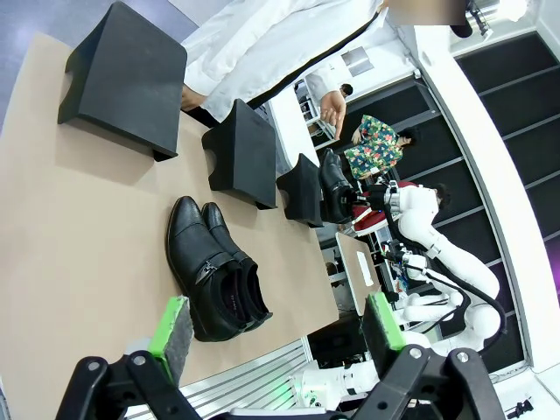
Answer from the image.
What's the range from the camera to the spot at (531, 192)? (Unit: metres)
Depth: 3.471 m.
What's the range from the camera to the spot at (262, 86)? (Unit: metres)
Depth: 0.885 m.
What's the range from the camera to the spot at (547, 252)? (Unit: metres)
Depth: 3.235 m.
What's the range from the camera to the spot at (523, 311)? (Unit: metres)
Depth: 3.279 m.
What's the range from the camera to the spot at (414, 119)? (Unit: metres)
Depth: 4.861 m.
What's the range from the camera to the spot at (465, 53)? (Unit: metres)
Depth: 4.219 m.
